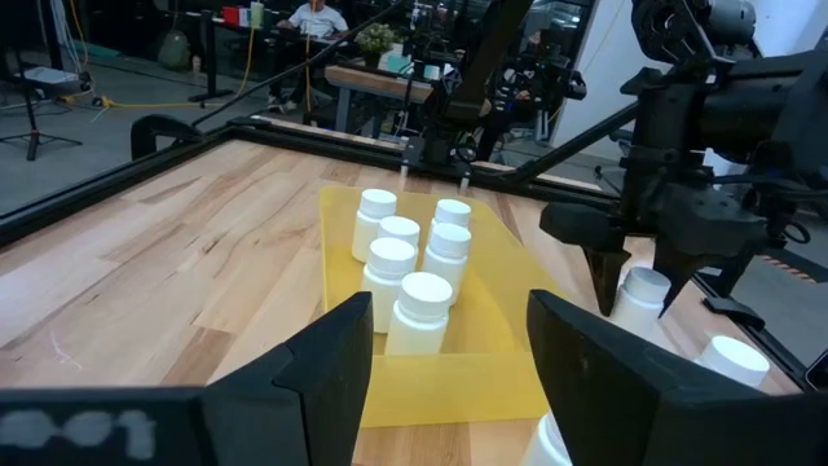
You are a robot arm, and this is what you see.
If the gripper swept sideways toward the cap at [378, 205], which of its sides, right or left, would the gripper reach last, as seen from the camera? left
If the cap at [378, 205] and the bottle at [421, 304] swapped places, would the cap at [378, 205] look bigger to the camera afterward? yes
